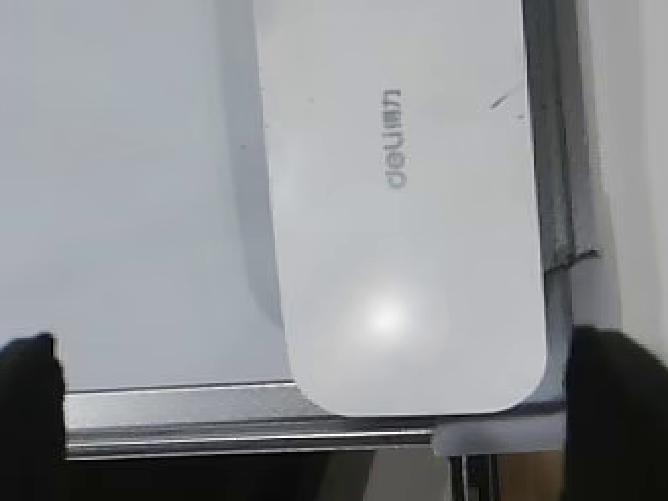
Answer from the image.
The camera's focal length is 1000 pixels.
distance camera to point (373, 80) (cm) = 25.0
distance camera to point (408, 25) (cm) = 24.8
distance camera to point (212, 145) (cm) = 28.6
distance camera to point (60, 426) (cm) = 12.1
distance camera to point (599, 259) (cm) = 27.5
distance camera to point (666, 320) (cm) = 27.6
